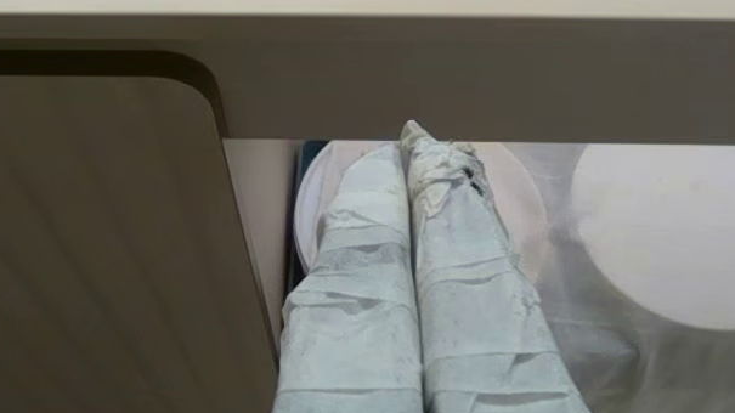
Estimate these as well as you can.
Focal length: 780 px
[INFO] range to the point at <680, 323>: 70.3 centimetres
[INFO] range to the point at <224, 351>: 63.5 centimetres
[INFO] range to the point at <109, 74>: 33.9 centimetres
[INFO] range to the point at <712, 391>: 74.9 centimetres
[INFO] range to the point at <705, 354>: 71.6 centimetres
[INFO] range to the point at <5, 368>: 67.8 centimetres
